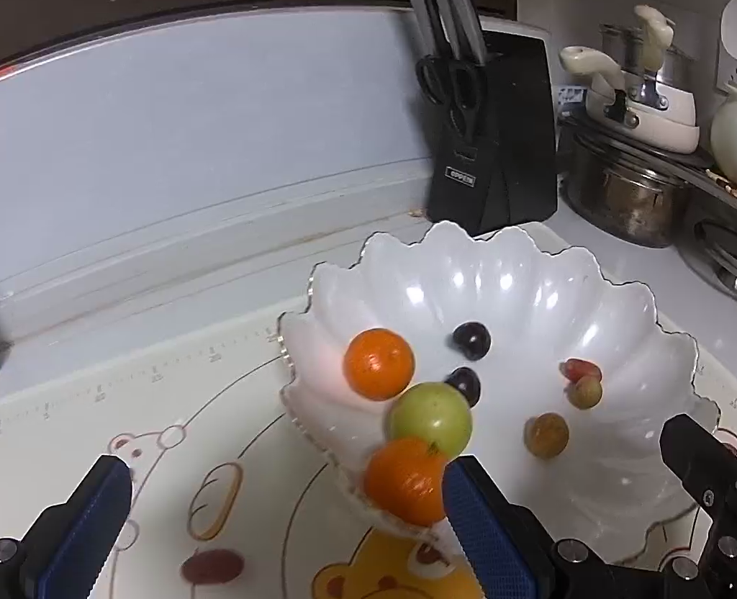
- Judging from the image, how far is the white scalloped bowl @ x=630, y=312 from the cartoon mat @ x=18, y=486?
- Roughly 47.8 cm
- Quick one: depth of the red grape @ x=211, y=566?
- Roughly 19.9 cm
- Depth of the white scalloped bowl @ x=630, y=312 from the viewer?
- Roughly 31.0 cm
